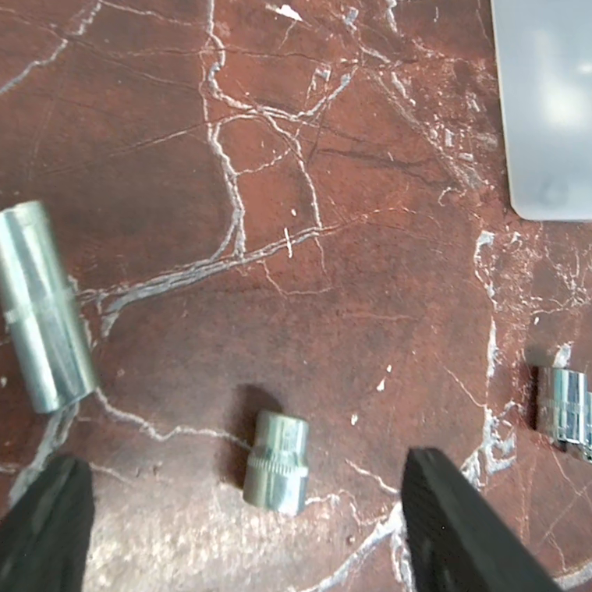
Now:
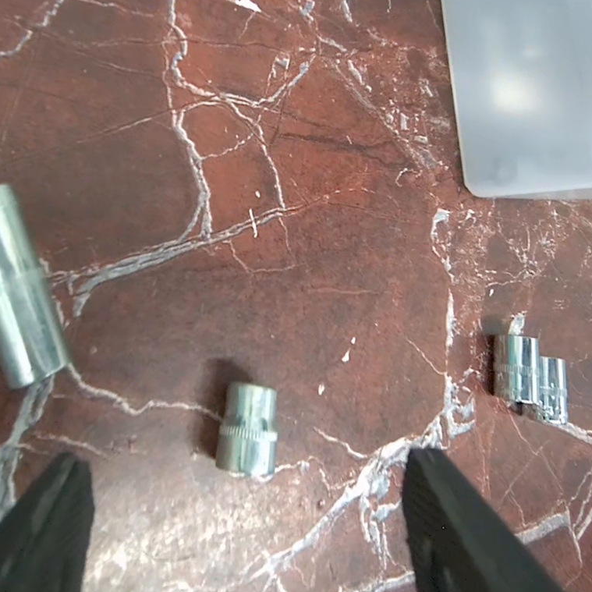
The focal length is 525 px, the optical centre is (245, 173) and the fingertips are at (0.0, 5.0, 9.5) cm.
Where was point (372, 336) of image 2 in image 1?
[409, 364]
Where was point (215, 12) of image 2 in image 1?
[255, 20]
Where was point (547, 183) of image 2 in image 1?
out of view
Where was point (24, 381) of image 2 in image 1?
[50, 406]
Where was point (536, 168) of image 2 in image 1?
[591, 192]
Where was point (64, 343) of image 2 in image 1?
[91, 366]
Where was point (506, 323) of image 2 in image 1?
[551, 354]
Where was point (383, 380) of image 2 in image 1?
[419, 411]
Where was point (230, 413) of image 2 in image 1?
[259, 444]
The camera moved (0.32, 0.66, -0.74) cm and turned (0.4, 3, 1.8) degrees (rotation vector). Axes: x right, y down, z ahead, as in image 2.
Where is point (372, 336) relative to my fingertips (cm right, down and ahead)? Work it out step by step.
In image 1: (409, 364)
Lens distortion: small
Corrected for the turn = (409, 364) rotated by (-0.4, -3, -1.8) degrees = (386, 360)
Disparity in y = 360 - 336 = 24 px
Pixels from centre = 360 - 173 = 187 px
Depth = (focal length * move down - pixels from centre * move ahead) / disparity = (525 * 0.66 - 187 * (-0.74)) / 24 = (346.5 - (-138.38)) / 24 = 484.88 / 24 = 20.2 cm
Right of the camera ≈ 4.9 cm
Down from the camera ≈ 5.9 cm
From the fingertips = (right, down, depth) - fingertips = (4.9, 5.9, 20.2) - (0.0, 5.0, 9.5) = (4.9, 0.9, 10.7) cm
Between the fingers? no
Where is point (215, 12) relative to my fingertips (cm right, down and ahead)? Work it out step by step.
In image 1: (255, 20)
Lens distortion: small
Corrected for the turn = (255, 20) rotated by (-0.4, -3, -1.8) degrees = (223, 24)
Disparity in y = 24 - 12 = 12 px
Pixels from centre = 24 - 173 = -149 px
Depth = (focal length * move down - pixels from centre * move ahead) / disparity = (525 * 0.66 - (-149) * (-0.74)) / 12 = (346.5 - 110.26) / 12 = 236.24 / 12 = 19.7 cm
Right of the camera ≈ -1.1 cm
Down from the camera ≈ -5.7 cm
From the fingertips = (right, down, depth) - fingertips = (-1.1, -5.7, 19.7) - (0.0, 5.0, 9.5) = (-1.1, -10.7, 10.2) cm
Between the fingers? no
